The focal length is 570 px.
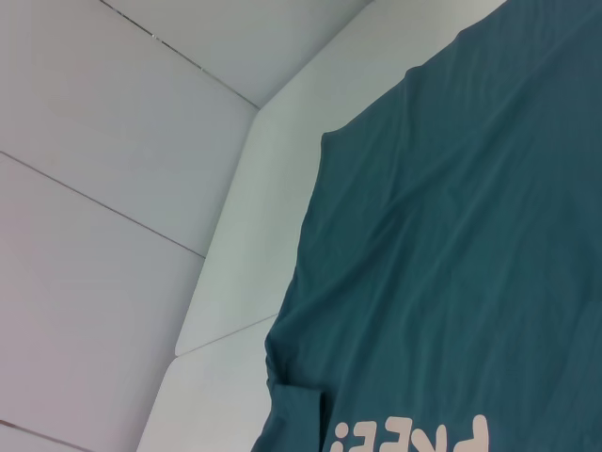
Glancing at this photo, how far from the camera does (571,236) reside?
0.397 metres

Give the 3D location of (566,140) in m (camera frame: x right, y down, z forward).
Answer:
(0.201, -0.068, 0.445)

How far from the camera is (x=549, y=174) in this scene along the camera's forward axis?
0.442 metres

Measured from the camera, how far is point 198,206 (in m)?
1.129

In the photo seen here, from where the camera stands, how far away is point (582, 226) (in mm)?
393

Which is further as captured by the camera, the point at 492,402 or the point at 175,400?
the point at 175,400

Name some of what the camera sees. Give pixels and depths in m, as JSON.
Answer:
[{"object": "shirt", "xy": [470, 236], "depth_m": 0.482}]

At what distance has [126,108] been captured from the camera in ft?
3.600

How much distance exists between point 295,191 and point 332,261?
0.236 m

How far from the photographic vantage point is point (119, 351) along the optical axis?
3.161 feet

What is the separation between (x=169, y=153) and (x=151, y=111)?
8.8 centimetres

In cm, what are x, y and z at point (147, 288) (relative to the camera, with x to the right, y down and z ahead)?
(-28.5, 10.7, 102.3)

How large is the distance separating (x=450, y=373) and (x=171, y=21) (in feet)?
3.106

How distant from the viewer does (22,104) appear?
3.242 ft

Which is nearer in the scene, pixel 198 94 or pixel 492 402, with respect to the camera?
pixel 492 402

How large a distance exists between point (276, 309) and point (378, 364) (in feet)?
0.837

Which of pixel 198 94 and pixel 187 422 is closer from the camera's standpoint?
pixel 187 422

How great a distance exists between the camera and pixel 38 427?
863 millimetres
